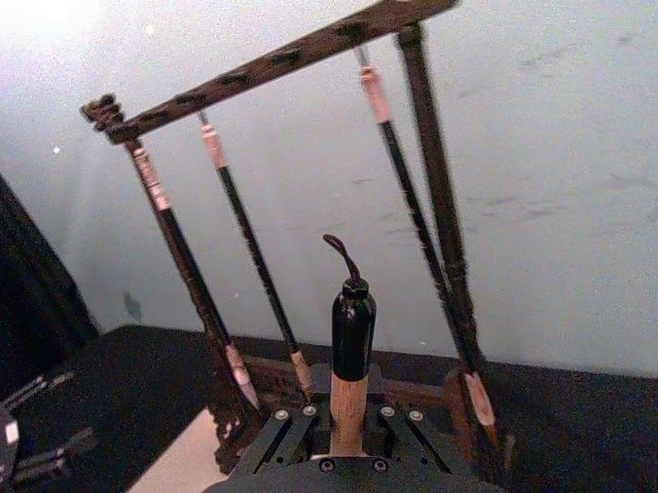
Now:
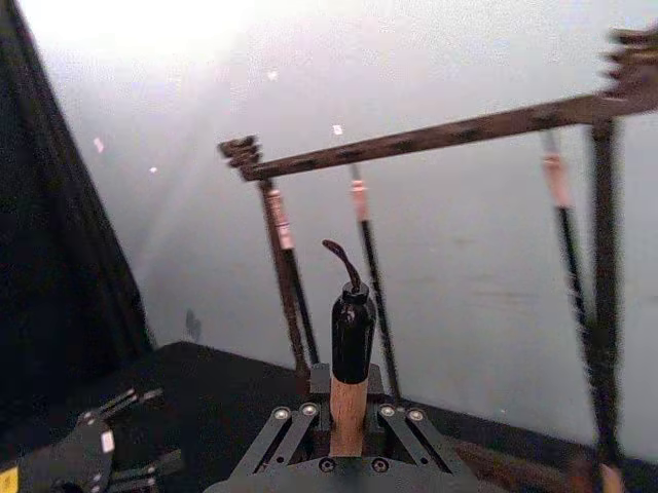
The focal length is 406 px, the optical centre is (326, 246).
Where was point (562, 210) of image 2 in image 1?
[384, 124]
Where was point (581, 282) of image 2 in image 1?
[416, 199]
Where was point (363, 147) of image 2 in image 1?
[205, 89]
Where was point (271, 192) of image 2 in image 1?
[136, 151]
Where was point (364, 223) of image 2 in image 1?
[223, 170]
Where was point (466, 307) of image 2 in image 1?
[375, 248]
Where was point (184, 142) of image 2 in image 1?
[80, 115]
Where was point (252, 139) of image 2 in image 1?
[111, 97]
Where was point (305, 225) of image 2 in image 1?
[215, 187]
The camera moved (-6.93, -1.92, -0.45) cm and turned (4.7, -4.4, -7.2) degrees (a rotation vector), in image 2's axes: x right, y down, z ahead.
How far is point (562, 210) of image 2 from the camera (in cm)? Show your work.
In image 1: (384, 124)
Lens distortion: small
Corrected for the turn = (384, 124) rotated by (-4.7, 4.4, 7.2) degrees = (427, 168)
Shift in x = 427 - 562 = -135 px
Pixels from centre = 427 - 326 = 101 px
Depth = (focal length * move right - pixels from centre * move ahead) / shift = (406 * (-6.93) - 101 * (-0.45)) / (-135) = (-2813.58 - (-45.45)) / (-135) = -2768.13 / (-135) = 20.5 cm
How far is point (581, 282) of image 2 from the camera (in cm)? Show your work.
In image 1: (416, 199)
Lens distortion: small
Corrected for the turn = (416, 199) rotated by (-4.7, 4.4, 7.2) degrees = (452, 246)
Shift in x = 452 - 581 = -129 px
Pixels from centre = 452 - 326 = 126 px
Depth = (focal length * move right - pixels from centre * move ahead) / shift = (406 * (-6.93) - 126 * (-0.45)) / (-129) = (-2813.58 - (-56.7)) / (-129) = -2756.88 / (-129) = 21.4 cm
